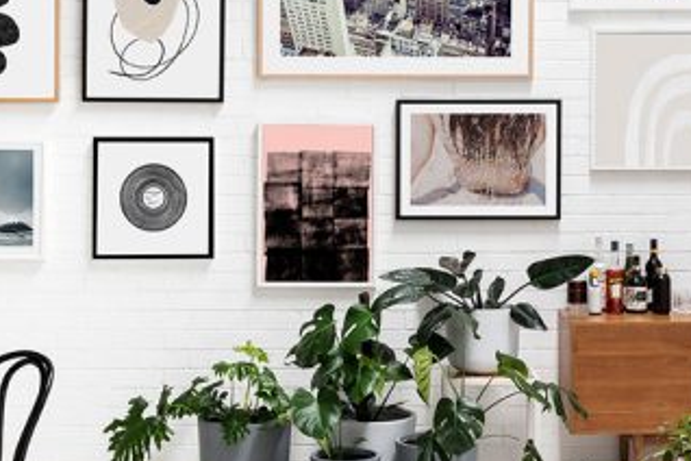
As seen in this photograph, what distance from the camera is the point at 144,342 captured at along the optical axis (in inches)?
273

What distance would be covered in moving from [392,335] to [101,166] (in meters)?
1.56

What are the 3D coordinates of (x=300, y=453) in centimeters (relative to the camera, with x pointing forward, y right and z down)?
(696, -21, 104)

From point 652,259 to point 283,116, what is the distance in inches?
72.3

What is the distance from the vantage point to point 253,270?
6929 millimetres

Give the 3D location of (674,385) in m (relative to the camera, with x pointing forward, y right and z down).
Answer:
(6.46, 1.45, 0.68)

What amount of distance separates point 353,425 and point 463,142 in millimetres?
1432

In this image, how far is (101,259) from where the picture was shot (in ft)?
22.7

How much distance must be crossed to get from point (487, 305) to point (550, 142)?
0.87m

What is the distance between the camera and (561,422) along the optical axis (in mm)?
6957

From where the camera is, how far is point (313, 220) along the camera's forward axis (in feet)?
22.6

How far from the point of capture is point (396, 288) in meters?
6.39

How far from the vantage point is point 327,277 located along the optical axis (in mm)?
6892

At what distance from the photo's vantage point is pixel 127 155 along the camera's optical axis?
6877 mm

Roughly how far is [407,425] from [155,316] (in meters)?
1.32

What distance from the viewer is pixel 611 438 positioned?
695cm

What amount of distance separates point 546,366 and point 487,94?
131 centimetres

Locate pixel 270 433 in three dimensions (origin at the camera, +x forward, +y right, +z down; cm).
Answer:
(632, -32, 86)
